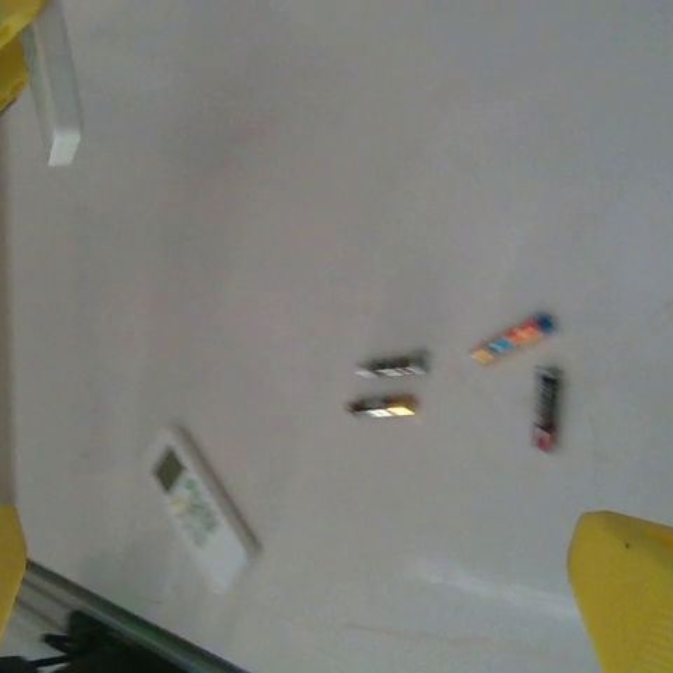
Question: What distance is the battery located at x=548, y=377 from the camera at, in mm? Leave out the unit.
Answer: 276

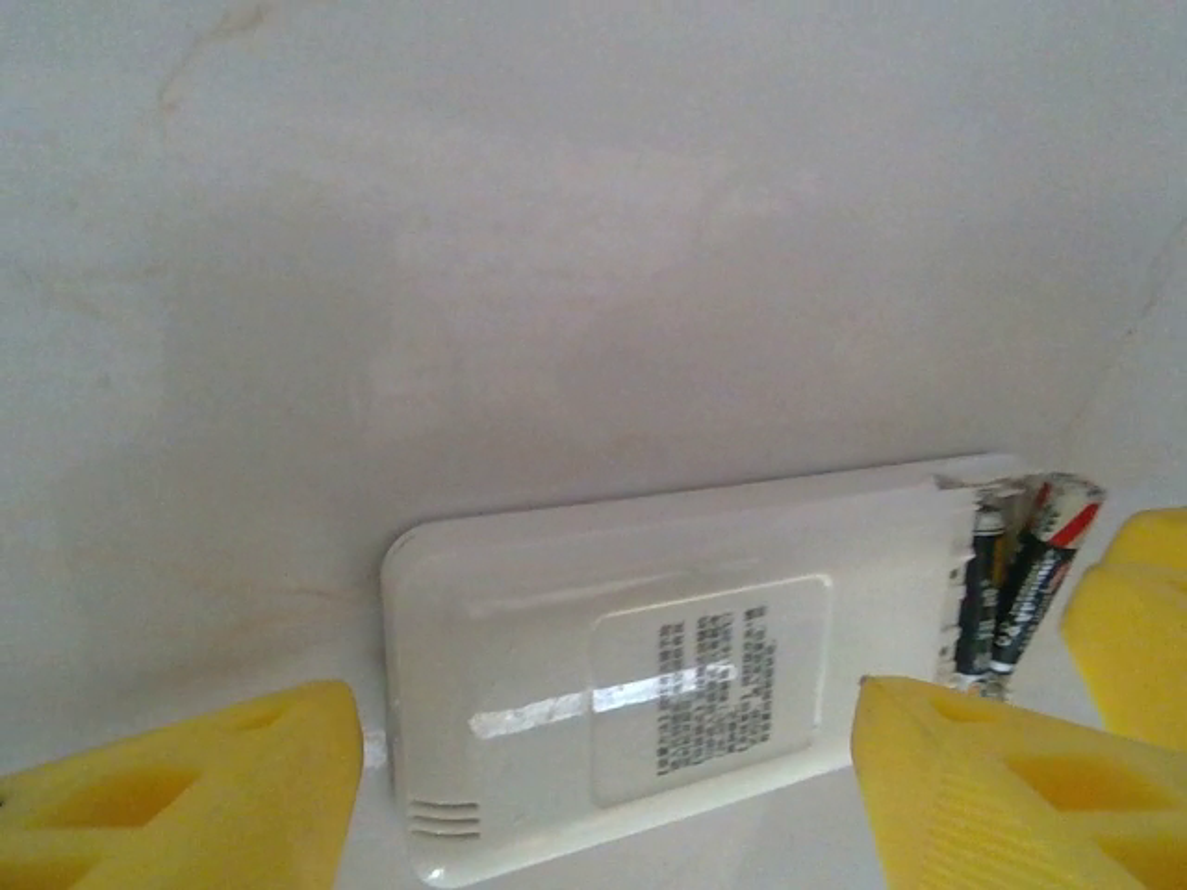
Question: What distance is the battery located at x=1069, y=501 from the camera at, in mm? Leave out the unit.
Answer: 135

